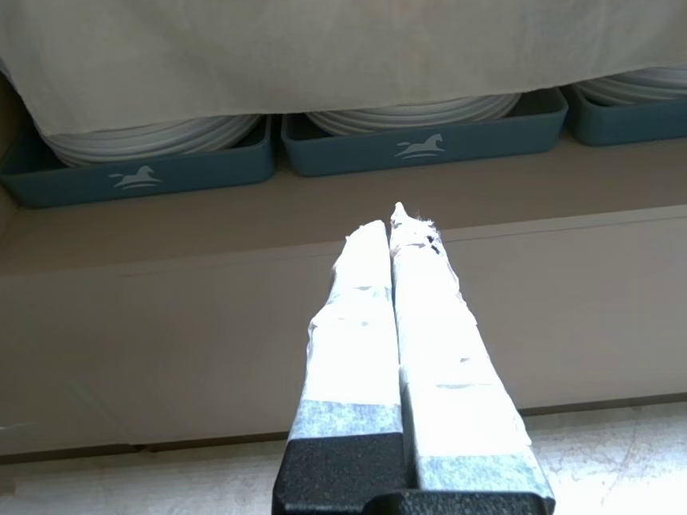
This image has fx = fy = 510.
> Give the depth of pixel (516, 271) relative to the camera.
46.0 cm.
> What is the direct line distance between pixel (458, 51) and pixel (131, 31)?
24.7 cm.
> Depth to pixel (131, 31), please.
38.4 cm.
> What distance separates pixel (290, 76) from the camera?
40.5 cm.
> What is the direct line distance between pixel (579, 306) and pixel (654, 144)?
16.4 cm.
> Given pixel (579, 306) and pixel (458, 51), return the one farther from the camera.
Pixel (579, 306).
> how far is it pixel (516, 271) to pixel (613, 354)
21.7 cm.
> What's the camera's distance to pixel (613, 354)?
58.0 cm.
